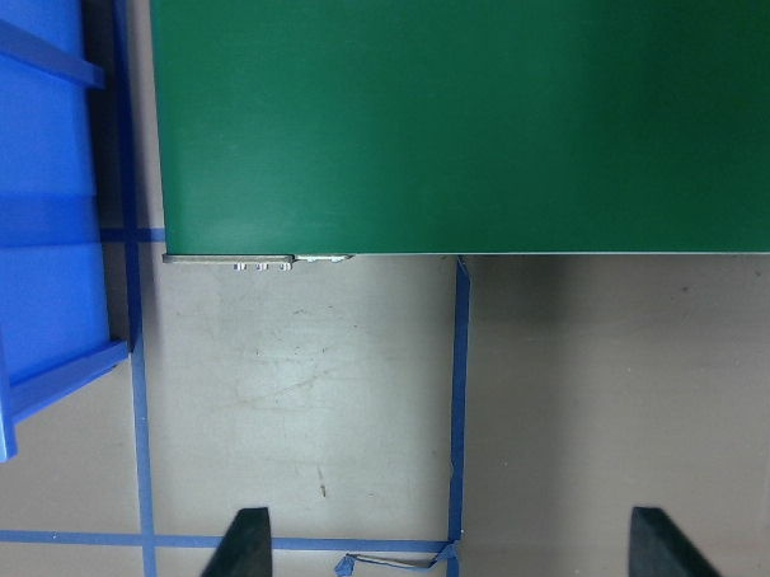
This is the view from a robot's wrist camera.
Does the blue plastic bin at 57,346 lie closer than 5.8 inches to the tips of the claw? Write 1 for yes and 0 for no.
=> 0
